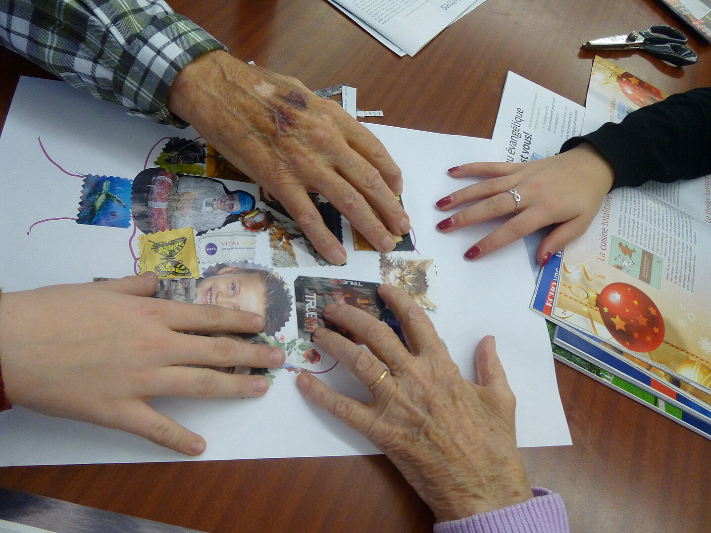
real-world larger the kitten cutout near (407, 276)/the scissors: the scissors
